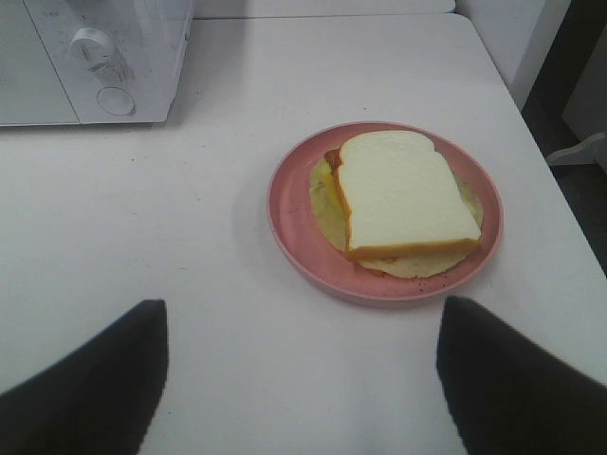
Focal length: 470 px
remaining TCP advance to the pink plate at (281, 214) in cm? 30.9 cm
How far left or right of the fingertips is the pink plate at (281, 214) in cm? left 1.5 cm
